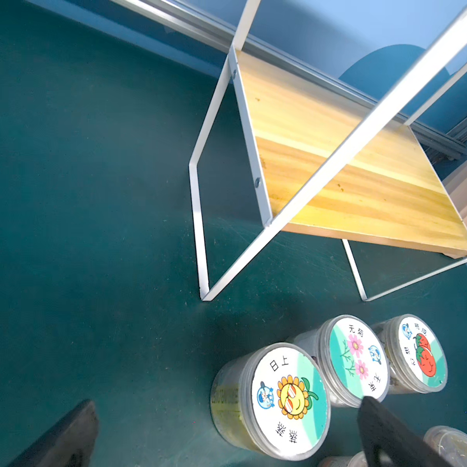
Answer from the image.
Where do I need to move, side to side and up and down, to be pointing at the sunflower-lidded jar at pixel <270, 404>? It needs 3.2 cm to the right and 10.3 cm down.
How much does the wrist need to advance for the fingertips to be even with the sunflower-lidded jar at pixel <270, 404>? 6.9 cm in the pointing direction.
